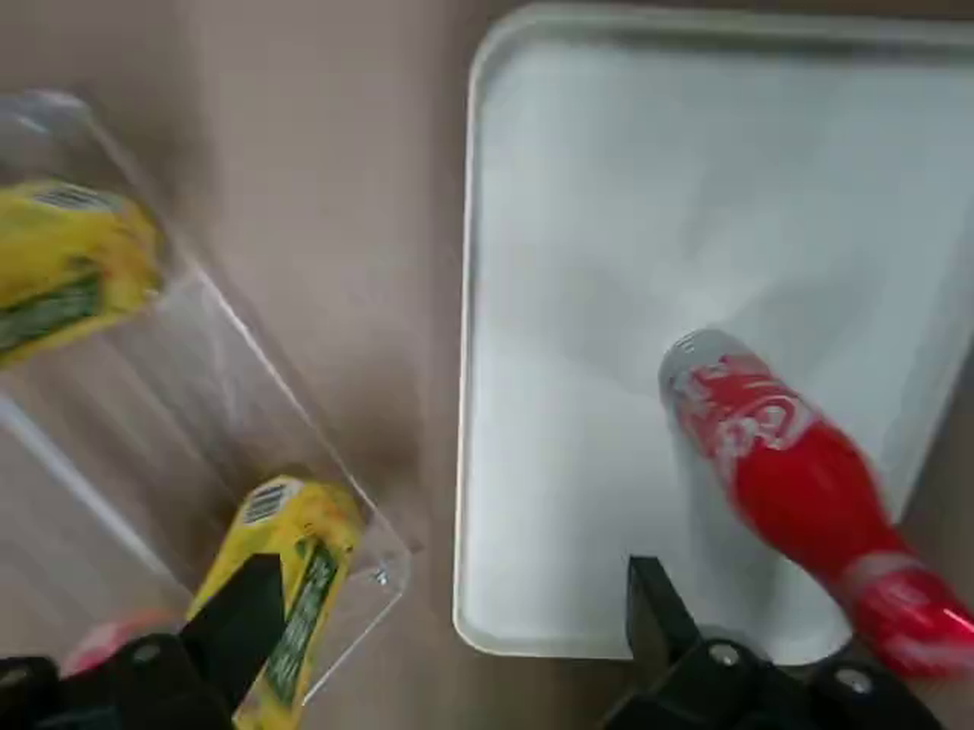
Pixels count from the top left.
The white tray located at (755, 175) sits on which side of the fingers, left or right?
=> right
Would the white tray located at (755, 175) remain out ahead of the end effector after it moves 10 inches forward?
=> No
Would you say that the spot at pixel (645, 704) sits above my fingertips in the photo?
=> No
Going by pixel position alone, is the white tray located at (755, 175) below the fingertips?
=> No
